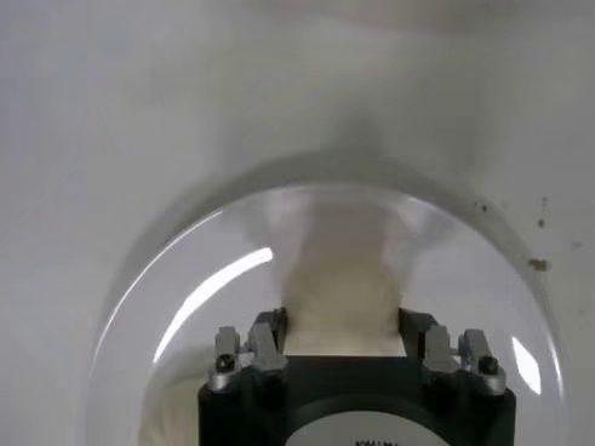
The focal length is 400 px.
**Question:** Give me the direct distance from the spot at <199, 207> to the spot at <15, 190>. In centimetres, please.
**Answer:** 12

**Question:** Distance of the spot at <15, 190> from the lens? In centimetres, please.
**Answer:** 28

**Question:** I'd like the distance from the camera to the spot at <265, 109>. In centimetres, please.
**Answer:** 27

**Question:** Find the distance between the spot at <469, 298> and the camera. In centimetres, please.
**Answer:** 27

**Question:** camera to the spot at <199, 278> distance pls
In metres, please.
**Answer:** 0.26

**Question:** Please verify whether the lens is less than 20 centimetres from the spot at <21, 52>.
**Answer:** No.

